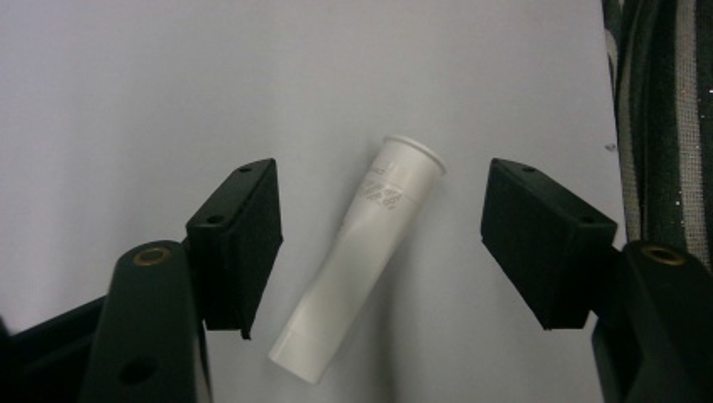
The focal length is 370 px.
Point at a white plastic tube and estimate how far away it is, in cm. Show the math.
Location: (362, 259)
Edge pixels: (287, 368), (421, 145)
Apparent size = √((421 - 287)² + (368 - 145)²) = 260 px
Real size ≈ 9.0 cm
Distance = focal length × real size / apparent size = 370 × 9.0 / 260 = 12.8 cm
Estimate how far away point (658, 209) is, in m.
0.183
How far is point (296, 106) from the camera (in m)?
0.154
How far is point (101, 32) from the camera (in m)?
0.152
